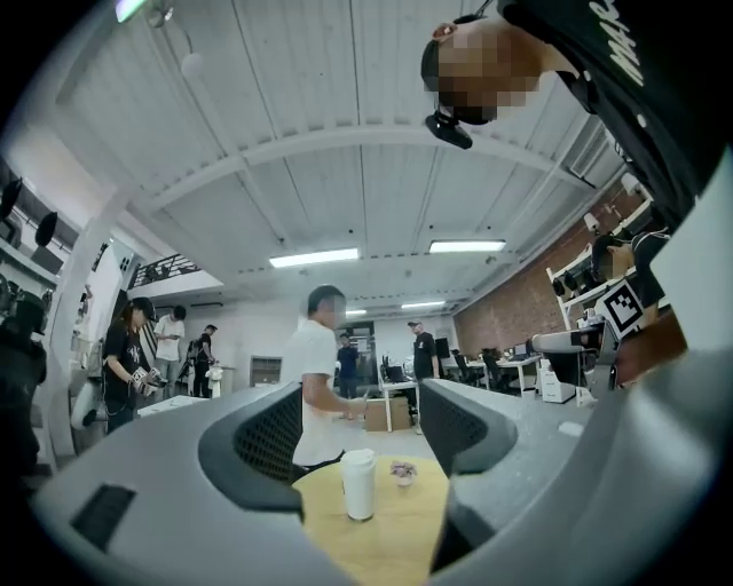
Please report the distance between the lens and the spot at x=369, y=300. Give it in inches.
195.9 inches

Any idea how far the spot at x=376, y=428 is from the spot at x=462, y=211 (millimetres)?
3565 millimetres

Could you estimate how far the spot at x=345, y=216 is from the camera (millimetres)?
2173 millimetres

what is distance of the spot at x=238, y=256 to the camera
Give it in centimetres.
264.3 centimetres

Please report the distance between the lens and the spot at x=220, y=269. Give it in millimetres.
2717 millimetres

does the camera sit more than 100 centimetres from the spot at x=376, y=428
yes

